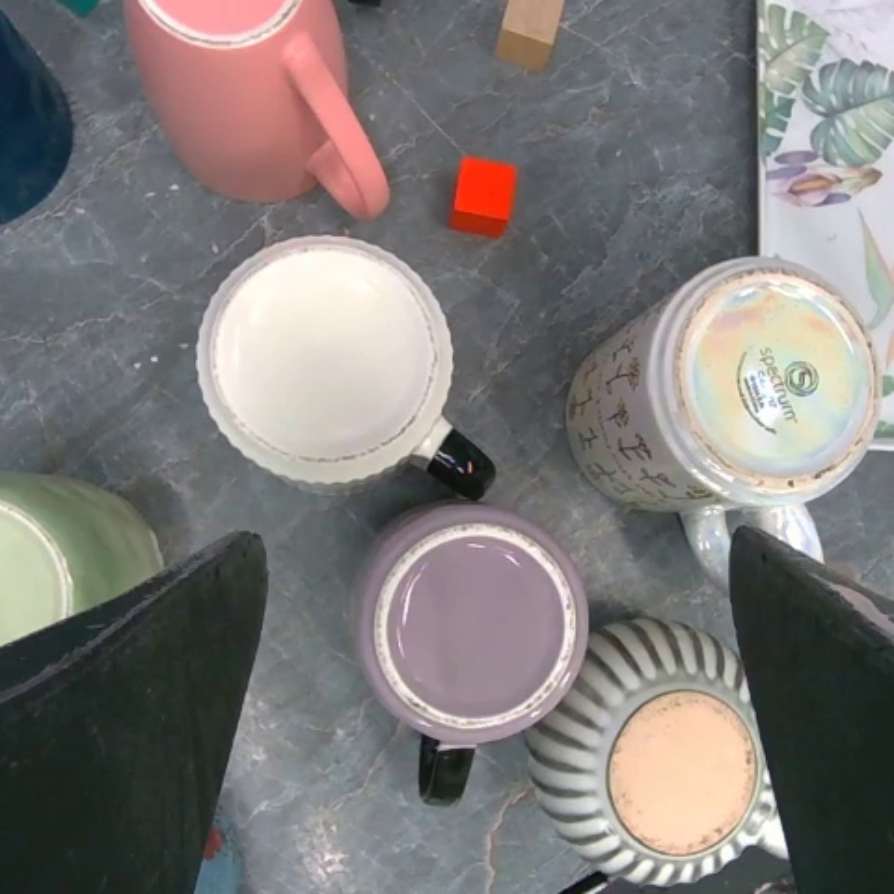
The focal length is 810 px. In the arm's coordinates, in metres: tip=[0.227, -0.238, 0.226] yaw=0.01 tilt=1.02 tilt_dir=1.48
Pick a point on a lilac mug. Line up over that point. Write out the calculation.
Lilac mug: pixel (472, 609)
Going straight down, the gripper lands at: (434, 550)
Offset right in the image ≈ 0.014 m
Offset up in the image ≈ -0.020 m
Image right, in the arm's axes = (cos(yaw), sin(yaw)) = (cos(0.01), sin(0.01)) = (1.000, 0.010)
Image up, in the arm's axes = (-sin(yaw), cos(yaw)) = (-0.010, 1.000)
Move = offset right * image right + offset up * image up = 0.014 * (1.000, 0.010) + (-0.020) * (-0.010, 1.000) = (0.014, -0.020) m
Goal = tip + move = (0.227, -0.238) + (0.014, -0.020) = (0.241, -0.258) m
Length of the move = sqrt(0.014^2 + (-0.020)^2) = 0.024 m
Lined up before the move (within 0.02 m)? 0.024 >= 0.02, so no
